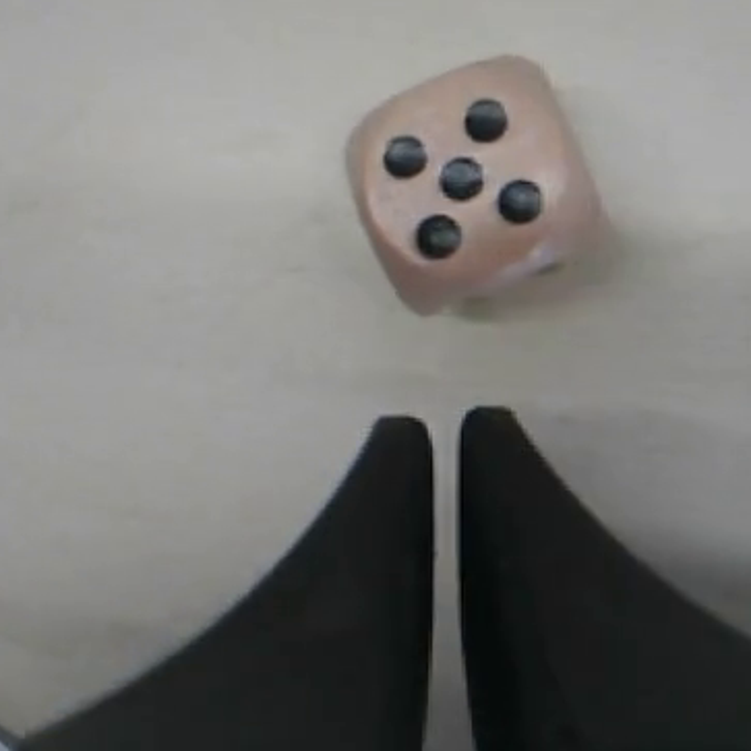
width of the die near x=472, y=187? To fit around the die near x=472, y=187, the fingers should spread 29 millimetres.
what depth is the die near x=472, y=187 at In camera coordinates, the die near x=472, y=187 has a depth of 130 millimetres.
